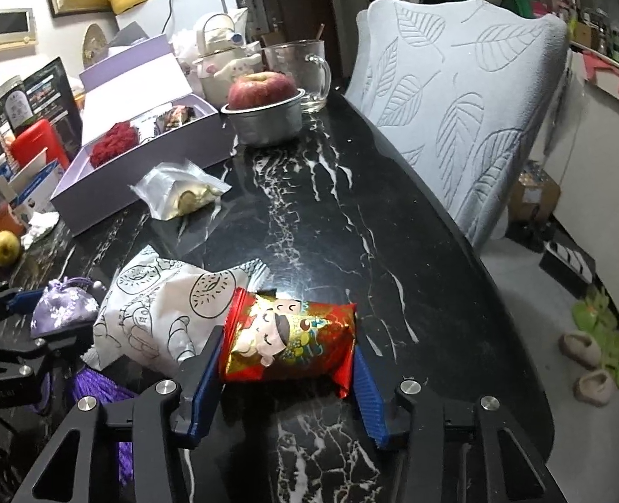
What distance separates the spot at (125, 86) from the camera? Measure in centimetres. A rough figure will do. Approx. 41 centimetres
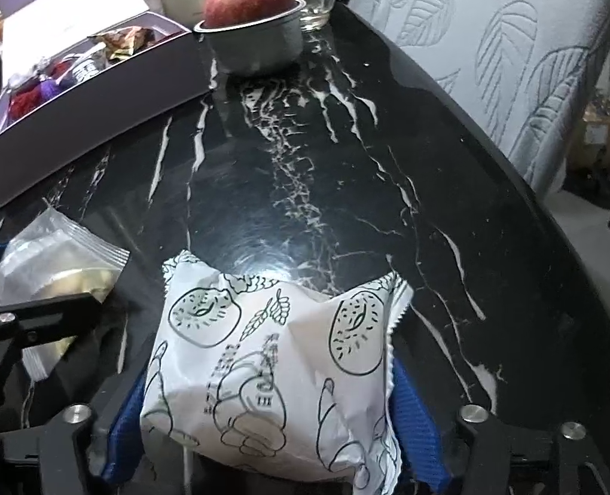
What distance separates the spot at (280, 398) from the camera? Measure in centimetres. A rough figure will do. Approx. 8 centimetres
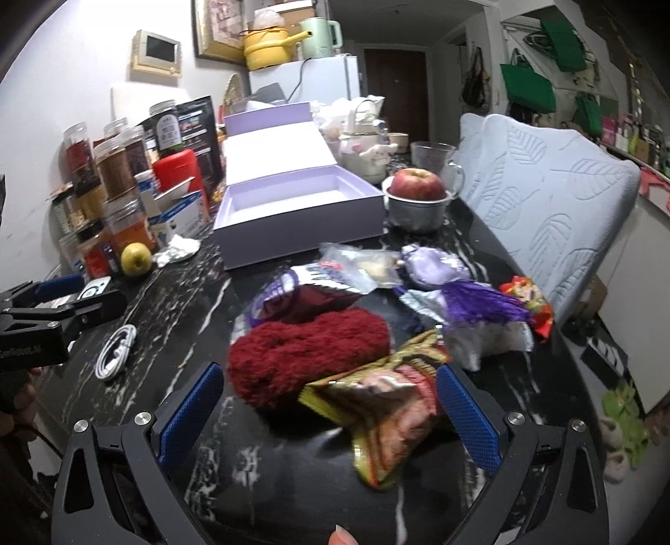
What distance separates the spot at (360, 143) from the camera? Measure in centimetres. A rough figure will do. Approx. 46 centimetres
